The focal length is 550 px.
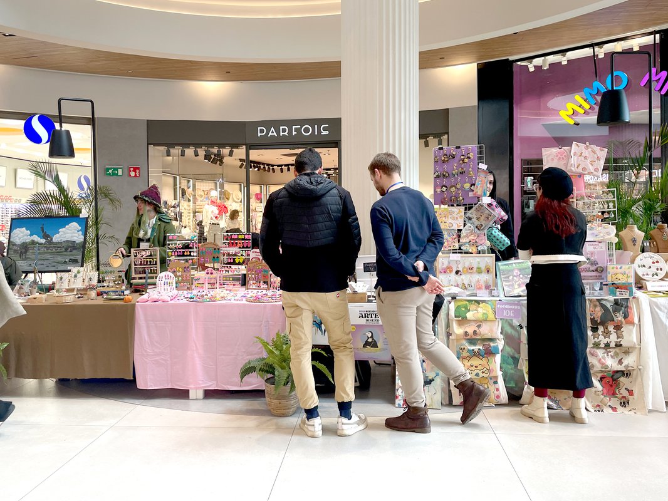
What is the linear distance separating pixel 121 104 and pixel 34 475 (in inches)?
282

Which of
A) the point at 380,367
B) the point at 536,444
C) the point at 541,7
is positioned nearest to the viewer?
the point at 536,444

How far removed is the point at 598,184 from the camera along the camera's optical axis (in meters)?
4.05

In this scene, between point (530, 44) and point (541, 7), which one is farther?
point (530, 44)

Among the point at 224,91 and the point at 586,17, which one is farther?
the point at 224,91

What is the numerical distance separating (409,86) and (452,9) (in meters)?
2.78

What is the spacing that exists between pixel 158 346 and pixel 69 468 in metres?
1.25

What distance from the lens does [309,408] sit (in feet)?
11.1

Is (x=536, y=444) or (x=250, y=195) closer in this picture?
(x=536, y=444)

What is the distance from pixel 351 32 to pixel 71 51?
447 cm

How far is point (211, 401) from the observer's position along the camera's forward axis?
412 cm

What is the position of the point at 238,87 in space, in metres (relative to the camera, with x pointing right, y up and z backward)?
(-1.59, 2.71, -9.09)

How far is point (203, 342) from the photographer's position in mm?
4090

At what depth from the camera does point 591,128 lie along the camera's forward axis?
27.2 ft

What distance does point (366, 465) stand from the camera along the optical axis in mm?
2949

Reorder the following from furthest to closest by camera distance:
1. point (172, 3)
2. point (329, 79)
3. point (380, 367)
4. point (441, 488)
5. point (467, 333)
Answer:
point (329, 79)
point (172, 3)
point (380, 367)
point (467, 333)
point (441, 488)

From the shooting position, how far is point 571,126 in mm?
8414

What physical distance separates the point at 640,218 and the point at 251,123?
613 centimetres

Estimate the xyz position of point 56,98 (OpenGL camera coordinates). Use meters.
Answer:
(-4.33, 2.37, -8.51)

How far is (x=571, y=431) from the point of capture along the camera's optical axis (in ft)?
11.2

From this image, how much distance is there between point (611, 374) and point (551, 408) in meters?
0.47

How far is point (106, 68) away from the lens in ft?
26.9

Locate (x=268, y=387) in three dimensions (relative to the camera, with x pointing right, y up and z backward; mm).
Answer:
(-458, -957, -3812)
